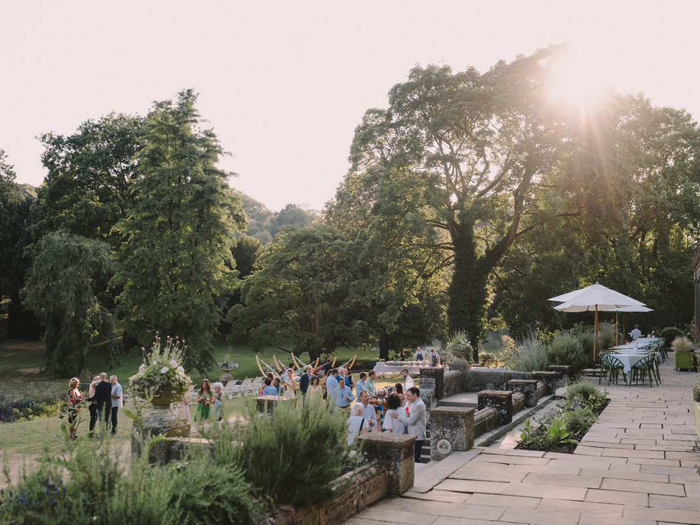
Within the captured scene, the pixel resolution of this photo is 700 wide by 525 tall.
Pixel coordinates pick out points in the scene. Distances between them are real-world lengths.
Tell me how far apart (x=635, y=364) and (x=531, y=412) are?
5323 millimetres

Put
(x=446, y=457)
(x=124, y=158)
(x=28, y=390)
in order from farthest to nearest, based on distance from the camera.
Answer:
(x=124, y=158), (x=28, y=390), (x=446, y=457)

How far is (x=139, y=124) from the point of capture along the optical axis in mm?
33841

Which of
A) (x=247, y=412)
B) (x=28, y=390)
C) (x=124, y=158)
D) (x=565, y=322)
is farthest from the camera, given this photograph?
(x=124, y=158)

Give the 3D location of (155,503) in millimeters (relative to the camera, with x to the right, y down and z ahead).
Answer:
(-970, 1204, 2795)

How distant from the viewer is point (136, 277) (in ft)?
84.4

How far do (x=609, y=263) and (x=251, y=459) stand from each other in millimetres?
26009

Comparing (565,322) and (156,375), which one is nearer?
(156,375)

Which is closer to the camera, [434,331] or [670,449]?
[670,449]

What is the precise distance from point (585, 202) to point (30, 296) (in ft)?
82.5

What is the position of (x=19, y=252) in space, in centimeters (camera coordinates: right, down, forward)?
(-2164, -69, 3676)

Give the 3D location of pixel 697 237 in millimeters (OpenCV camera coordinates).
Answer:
(21638, -1552, 34495)

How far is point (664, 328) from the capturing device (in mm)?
30359

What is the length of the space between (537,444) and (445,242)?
20.8 meters

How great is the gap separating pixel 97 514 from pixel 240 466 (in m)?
1.00

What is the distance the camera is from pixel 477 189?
26.1 meters

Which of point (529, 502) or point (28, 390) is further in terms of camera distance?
point (28, 390)

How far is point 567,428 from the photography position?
327 inches

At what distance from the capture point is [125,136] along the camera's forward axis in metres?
32.7

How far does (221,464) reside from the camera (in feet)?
12.0

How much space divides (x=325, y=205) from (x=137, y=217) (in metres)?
16.2

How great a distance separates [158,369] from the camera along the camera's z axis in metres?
7.13

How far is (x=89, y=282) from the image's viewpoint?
26.3 metres
